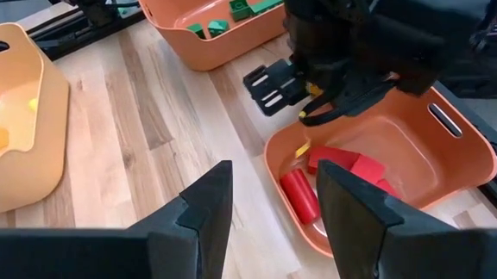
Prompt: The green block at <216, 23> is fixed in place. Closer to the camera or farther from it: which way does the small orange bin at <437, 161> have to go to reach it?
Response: farther

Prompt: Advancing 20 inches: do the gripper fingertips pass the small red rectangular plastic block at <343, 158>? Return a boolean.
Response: true

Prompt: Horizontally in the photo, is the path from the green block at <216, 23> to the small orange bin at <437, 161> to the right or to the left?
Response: right

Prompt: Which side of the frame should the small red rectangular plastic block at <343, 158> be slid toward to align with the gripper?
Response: left

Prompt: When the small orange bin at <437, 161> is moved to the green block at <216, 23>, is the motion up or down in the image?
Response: up

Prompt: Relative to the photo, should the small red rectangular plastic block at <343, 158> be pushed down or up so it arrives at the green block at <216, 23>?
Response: up

